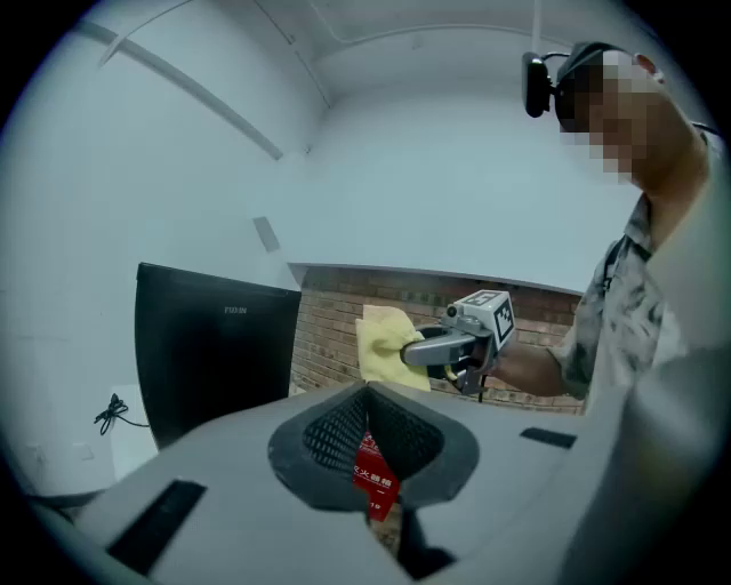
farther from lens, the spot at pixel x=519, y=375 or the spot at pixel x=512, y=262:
spot at pixel x=512, y=262
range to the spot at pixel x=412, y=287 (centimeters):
86.4
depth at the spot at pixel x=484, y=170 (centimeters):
62.3
